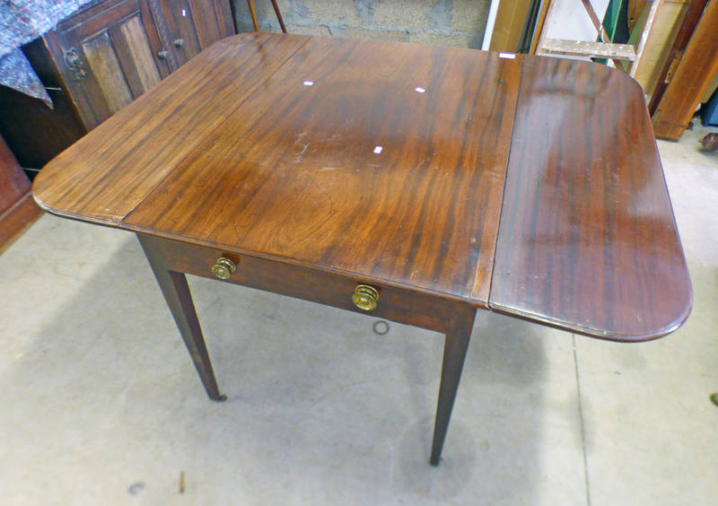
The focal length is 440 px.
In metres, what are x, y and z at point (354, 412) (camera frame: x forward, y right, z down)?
(1.31, -0.01, 0.48)

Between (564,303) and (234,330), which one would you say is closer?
(564,303)

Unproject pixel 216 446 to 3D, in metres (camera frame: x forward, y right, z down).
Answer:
(1.24, -0.41, 0.55)

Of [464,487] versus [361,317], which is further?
[361,317]

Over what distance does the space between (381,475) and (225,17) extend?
258 cm

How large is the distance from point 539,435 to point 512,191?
0.77m

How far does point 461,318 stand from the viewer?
2.58 ft

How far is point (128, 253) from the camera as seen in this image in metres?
1.81

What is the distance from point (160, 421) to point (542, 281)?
116 centimetres

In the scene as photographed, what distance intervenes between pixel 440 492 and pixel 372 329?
55 centimetres

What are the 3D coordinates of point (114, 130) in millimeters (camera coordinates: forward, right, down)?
(1068, -598, -300)

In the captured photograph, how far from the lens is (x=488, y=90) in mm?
1228

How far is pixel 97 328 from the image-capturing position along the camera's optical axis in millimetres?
1536

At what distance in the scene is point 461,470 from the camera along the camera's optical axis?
1.18 metres

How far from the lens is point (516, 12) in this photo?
2256mm

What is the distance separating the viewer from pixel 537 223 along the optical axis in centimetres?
81

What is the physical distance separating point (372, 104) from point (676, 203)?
5.30 feet

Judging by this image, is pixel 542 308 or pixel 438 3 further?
pixel 438 3

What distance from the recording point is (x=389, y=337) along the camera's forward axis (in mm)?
1509

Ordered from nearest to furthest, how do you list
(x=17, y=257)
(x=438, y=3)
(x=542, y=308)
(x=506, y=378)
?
(x=542, y=308) < (x=506, y=378) < (x=17, y=257) < (x=438, y=3)

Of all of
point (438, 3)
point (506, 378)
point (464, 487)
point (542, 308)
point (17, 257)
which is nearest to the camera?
point (542, 308)

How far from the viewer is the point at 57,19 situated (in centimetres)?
153

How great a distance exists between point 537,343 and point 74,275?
1.75 metres
